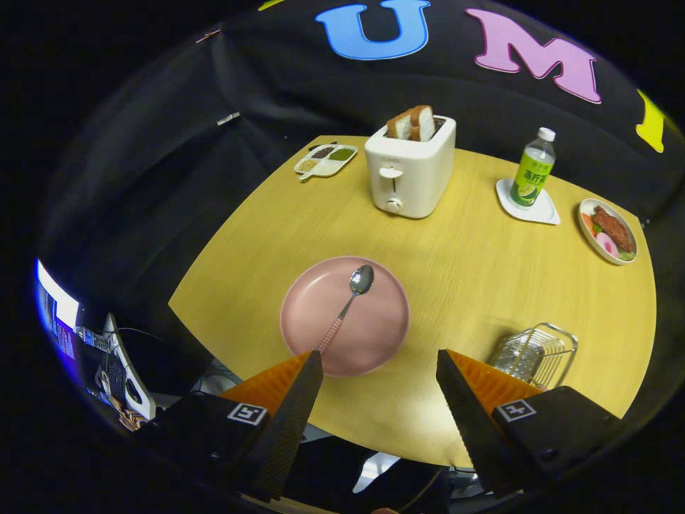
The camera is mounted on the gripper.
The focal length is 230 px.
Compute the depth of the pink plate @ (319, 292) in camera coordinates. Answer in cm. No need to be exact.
Around 39 centimetres.
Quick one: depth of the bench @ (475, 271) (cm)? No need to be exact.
Around 34 centimetres.
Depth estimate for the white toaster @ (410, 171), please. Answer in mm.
Around 337 millimetres.
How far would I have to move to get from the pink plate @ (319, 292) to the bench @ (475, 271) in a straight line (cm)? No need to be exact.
Around 27 centimetres.
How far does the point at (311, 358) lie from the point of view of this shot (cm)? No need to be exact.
Around 13 centimetres.
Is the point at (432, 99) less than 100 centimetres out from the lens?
Yes.
